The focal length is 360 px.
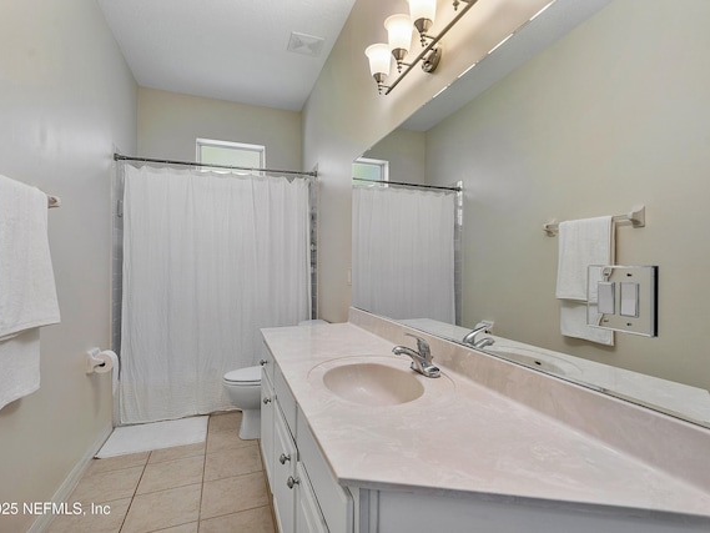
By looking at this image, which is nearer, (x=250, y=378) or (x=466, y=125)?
(x=466, y=125)

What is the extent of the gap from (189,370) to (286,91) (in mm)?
2511

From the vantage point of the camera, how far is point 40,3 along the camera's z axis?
160 cm

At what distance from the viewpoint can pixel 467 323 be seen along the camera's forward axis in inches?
49.7

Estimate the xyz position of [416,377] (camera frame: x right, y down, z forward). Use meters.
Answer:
(0.20, 0.37, 1.18)

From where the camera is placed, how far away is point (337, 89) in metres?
2.58

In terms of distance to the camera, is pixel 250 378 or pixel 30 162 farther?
pixel 250 378

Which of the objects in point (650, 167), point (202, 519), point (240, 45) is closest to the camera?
point (650, 167)

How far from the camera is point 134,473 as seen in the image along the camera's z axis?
2.08 metres

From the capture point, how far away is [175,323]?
109 inches

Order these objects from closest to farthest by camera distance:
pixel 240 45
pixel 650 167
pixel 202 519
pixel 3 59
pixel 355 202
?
pixel 650 167 < pixel 3 59 < pixel 202 519 < pixel 355 202 < pixel 240 45

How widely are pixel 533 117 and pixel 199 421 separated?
288 cm

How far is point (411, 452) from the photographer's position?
2.29 ft

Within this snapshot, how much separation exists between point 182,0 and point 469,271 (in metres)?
2.37

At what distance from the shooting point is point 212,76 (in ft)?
10.1

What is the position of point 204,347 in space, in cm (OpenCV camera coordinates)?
(-116, 63, 284)

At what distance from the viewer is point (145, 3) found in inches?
89.2

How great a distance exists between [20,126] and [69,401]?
52.0 inches

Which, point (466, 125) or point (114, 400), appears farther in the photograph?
point (114, 400)

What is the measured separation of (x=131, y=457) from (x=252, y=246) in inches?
62.2

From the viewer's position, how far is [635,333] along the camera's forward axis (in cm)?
71

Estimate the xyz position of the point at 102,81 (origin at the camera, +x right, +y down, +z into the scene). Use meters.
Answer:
(-1.58, -1.16, 2.35)

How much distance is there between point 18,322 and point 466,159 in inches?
64.7
